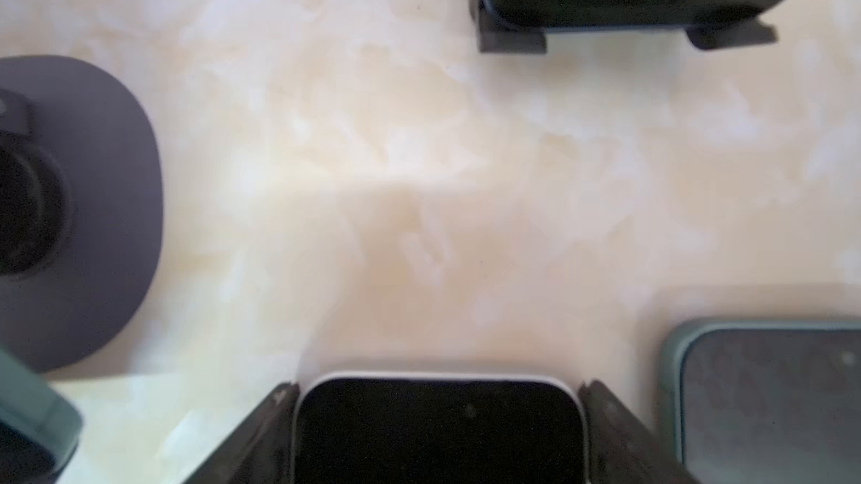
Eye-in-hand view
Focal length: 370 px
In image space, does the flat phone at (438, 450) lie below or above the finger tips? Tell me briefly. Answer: The flat phone at (438, 450) appears below the finger tips in the 2D image.
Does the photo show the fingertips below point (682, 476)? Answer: No.
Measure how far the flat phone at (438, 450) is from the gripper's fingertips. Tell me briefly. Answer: Distance is 0.4 inches.
